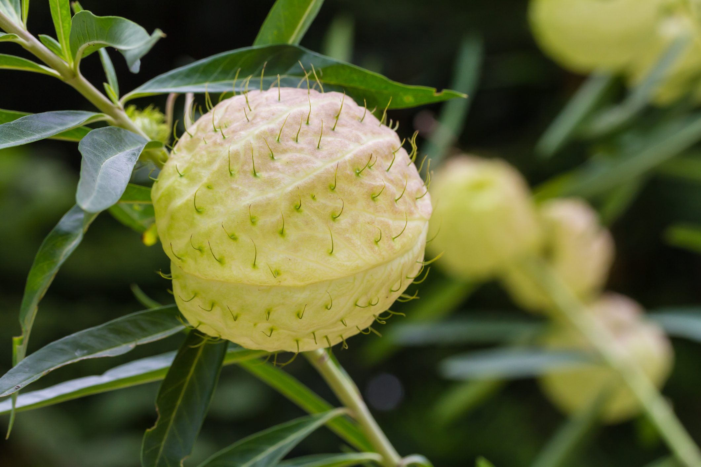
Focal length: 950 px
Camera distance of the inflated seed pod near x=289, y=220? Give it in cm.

19.1 cm

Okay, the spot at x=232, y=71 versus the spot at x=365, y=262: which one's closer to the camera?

the spot at x=365, y=262

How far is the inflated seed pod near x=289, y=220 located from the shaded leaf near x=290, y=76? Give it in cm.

5.1 cm

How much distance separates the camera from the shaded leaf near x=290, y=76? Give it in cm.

22.8 cm

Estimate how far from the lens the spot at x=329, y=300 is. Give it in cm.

19.6 cm

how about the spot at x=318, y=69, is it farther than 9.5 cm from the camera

yep

